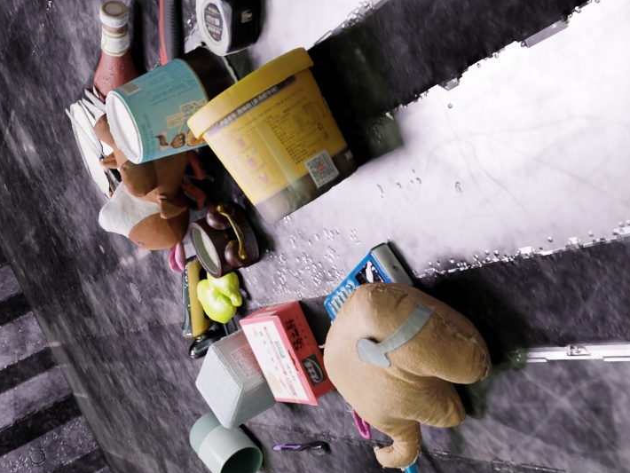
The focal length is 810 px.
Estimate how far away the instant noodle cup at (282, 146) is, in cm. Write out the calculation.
Edges: (191, 134), (309, 55)
Actual span: about 12.3 cm
Span in the image = sqrt((309 - 191)^2 + (134 - 55)^2) = 142 px
Depth = focal length * actual span / span in the image = 810 * 12.3 / 142 = 70.2 cm
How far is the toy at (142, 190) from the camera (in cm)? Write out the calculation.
Edges: (100, 116), (176, 248)
Actual span: about 18.4 cm
Span in the image = sqrt((176 - 100)^2 + (248 - 116)^2) = 152 px
Depth = focal length * actual span / span in the image = 810 * 18.4 / 152 = 98.1 cm
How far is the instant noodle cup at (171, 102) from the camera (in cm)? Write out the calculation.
Edges: (113, 139), (232, 80)
Actual span: about 14.0 cm
Span in the image = sqrt((232 - 113)^2 + (139 - 80)^2) = 133 px
Depth = focal length * actual span / span in the image = 810 * 14.0 / 133 = 85.3 cm
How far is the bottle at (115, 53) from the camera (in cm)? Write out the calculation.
Edges: (112, 0), (105, 96)
Actual span: about 12.4 cm
Span in the image = sqrt((112 - 105)^2 + (96 - 0)^2) = 96 px
Depth = focal length * actual span / span in the image = 810 * 12.4 / 96 = 104.6 cm
